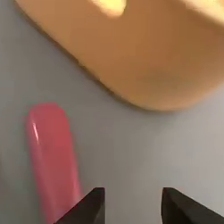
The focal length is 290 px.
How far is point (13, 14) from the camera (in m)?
0.151
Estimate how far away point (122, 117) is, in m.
0.147
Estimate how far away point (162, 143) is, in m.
0.147
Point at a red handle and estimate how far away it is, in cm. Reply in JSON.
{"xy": [52, 155], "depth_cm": 12.7}
